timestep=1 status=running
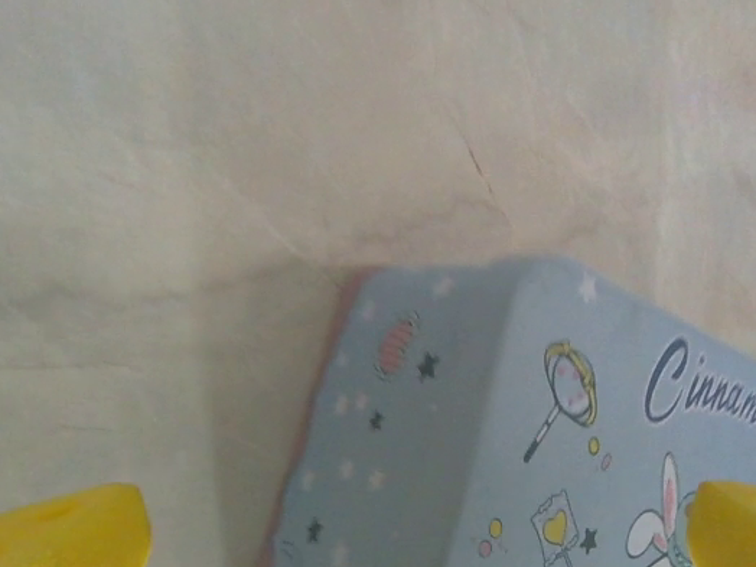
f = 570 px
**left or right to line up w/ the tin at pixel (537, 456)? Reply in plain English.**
That's right.

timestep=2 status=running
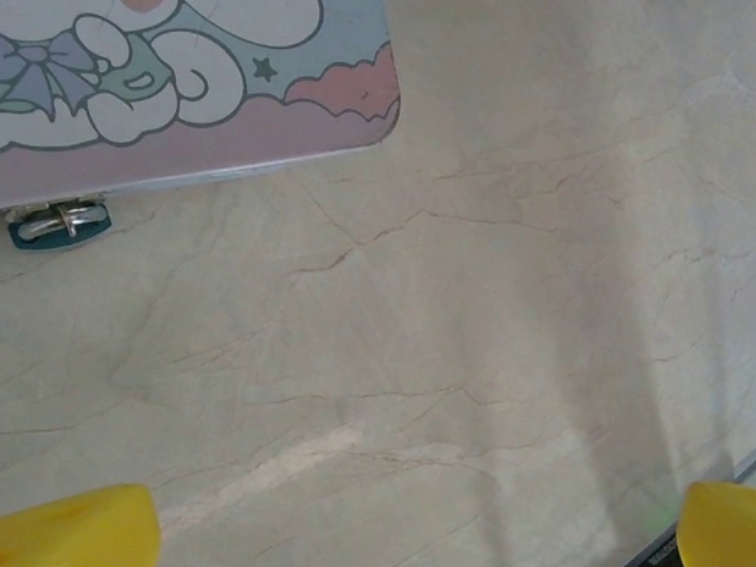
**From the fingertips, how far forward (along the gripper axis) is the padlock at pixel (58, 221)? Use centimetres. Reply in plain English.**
Close to 7.7 cm.

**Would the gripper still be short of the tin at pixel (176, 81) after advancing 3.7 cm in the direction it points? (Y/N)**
Y

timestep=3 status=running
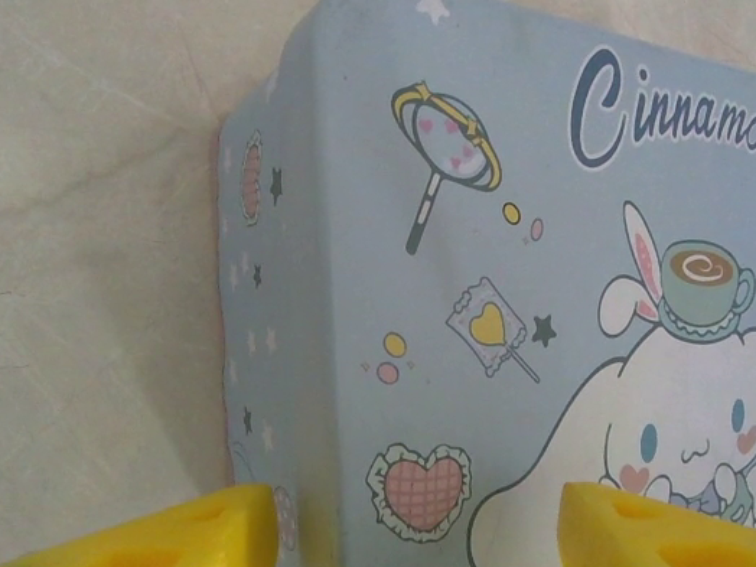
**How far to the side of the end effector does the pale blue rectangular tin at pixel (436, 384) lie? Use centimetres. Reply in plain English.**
Approximately 0.3 cm to the right.

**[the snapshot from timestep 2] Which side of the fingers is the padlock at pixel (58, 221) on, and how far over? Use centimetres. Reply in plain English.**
About 9.6 cm to the left, I think.

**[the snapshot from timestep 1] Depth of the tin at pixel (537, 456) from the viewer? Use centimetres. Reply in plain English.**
It's about 11.4 cm away.

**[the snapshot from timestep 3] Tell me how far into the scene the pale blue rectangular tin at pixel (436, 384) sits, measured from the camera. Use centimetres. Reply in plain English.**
It's roughly 9.0 cm from the lens.

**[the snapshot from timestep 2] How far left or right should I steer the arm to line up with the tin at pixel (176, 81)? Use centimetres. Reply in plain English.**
Just about 5.3 cm to the left.

